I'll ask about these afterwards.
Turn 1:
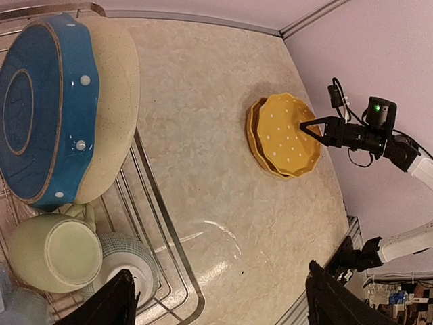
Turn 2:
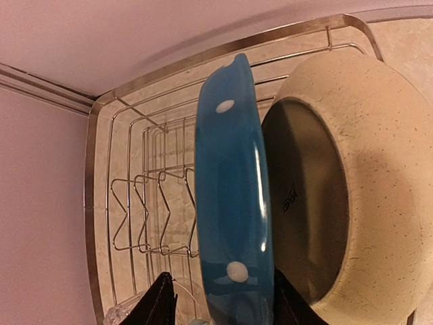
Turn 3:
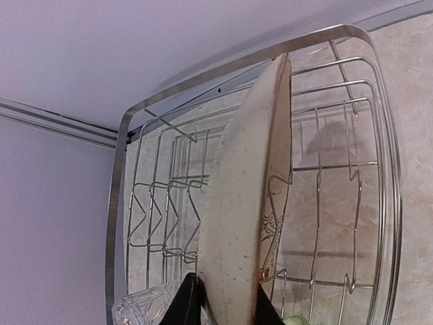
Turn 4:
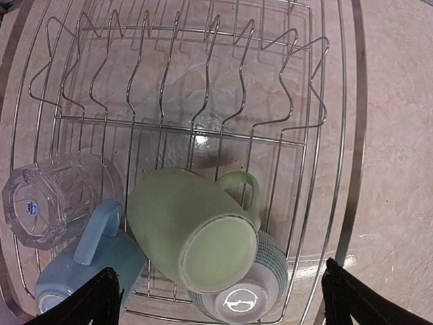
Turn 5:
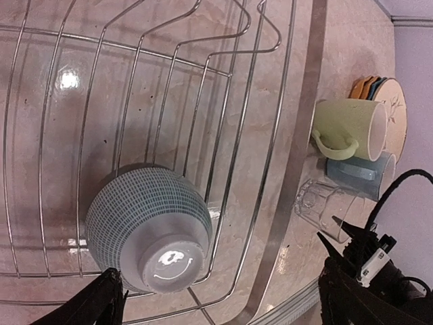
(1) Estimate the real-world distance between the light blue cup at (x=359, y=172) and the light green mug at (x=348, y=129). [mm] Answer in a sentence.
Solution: The light blue cup at (x=359, y=172) and the light green mug at (x=348, y=129) are 83 mm apart.
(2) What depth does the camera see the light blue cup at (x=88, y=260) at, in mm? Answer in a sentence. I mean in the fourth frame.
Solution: The light blue cup at (x=88, y=260) sits 152 mm from the camera.
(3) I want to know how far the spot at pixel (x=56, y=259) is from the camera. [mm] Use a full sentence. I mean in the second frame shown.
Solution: The distance from the camera to the spot at pixel (x=56, y=259) comes out to 349 mm.
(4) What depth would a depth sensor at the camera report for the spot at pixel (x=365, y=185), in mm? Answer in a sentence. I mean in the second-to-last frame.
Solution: In camera coordinates, the spot at pixel (x=365, y=185) has a depth of 268 mm.
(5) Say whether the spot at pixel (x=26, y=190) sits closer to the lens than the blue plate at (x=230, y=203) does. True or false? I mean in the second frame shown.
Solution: False
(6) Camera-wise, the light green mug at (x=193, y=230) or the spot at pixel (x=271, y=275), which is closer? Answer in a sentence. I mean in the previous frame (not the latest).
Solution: Weighing the light green mug at (x=193, y=230) against the spot at pixel (x=271, y=275) for camera distance, the nearer is the light green mug at (x=193, y=230).
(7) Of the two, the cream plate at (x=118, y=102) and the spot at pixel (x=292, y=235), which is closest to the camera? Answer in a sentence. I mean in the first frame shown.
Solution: Between the cream plate at (x=118, y=102) and the spot at pixel (x=292, y=235), the one more in the foreground is the cream plate at (x=118, y=102).
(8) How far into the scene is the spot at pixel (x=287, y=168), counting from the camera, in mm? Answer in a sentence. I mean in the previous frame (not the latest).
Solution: The estimated depth of the spot at pixel (x=287, y=168) from the camera is 263 mm.
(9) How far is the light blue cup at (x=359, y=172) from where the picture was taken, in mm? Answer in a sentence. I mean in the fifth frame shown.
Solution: The light blue cup at (x=359, y=172) appears at a camera distance of 312 mm.
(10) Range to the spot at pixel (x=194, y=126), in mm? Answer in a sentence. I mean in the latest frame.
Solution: The camera depth at the spot at pixel (x=194, y=126) is 232 mm.
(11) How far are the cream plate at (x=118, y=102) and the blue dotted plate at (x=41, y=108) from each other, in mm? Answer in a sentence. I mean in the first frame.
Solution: The vector from the cream plate at (x=118, y=102) to the blue dotted plate at (x=41, y=108) has a length of 65 mm.
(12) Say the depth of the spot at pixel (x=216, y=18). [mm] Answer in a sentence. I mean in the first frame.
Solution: The distance between the lens and the spot at pixel (x=216, y=18) is 544 mm.
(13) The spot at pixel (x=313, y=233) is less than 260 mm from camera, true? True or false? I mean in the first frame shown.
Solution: False
